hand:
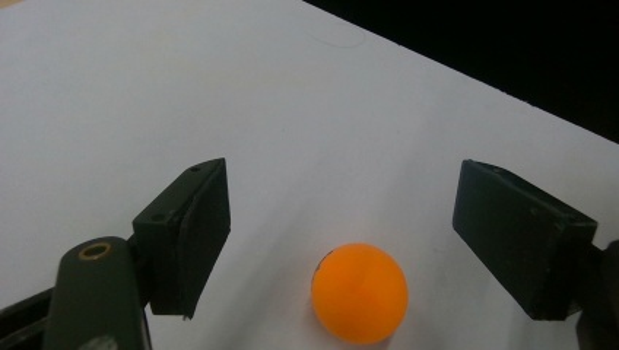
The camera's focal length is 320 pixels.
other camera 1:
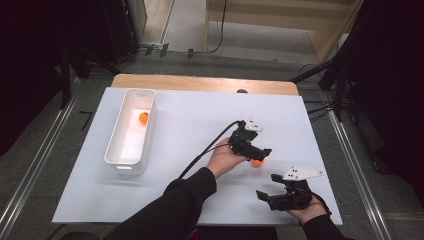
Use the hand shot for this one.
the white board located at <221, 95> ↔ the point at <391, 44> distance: 163 mm
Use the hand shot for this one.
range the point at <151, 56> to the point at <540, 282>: 249 mm
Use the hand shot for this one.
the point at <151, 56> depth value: 223 mm
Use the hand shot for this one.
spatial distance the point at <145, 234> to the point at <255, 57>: 204 mm
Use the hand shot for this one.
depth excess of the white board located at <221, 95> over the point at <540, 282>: 143 mm
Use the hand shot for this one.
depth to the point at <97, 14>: 238 mm
